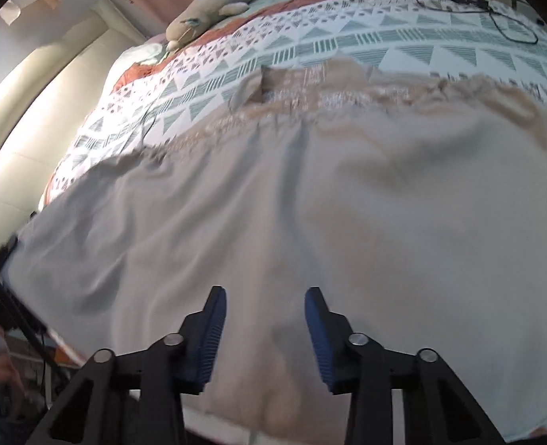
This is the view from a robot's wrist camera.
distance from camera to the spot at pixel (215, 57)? 584 mm.
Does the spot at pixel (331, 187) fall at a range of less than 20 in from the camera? Yes.
